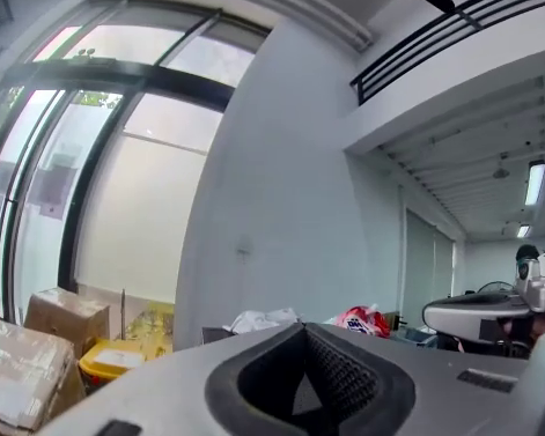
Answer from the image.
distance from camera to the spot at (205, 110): 1.59 m
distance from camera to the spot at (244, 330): 0.50 m
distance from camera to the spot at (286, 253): 1.24 m
